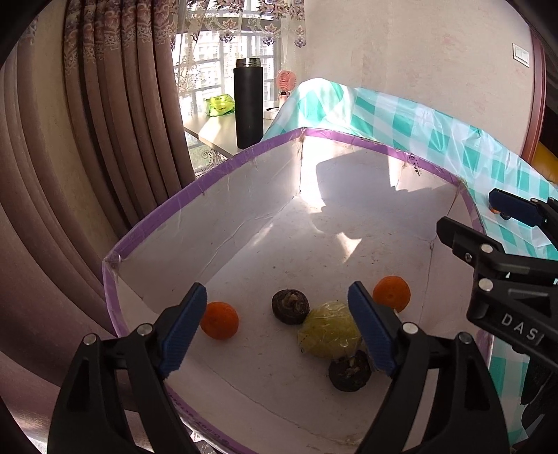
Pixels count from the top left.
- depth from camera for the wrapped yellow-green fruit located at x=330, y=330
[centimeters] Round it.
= 16
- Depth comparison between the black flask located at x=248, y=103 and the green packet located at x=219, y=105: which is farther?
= green packet
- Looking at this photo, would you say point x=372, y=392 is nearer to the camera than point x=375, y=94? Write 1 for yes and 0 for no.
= 1
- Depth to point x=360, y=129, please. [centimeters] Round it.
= 40
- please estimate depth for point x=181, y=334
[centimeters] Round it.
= 7
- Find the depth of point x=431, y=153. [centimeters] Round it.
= 44
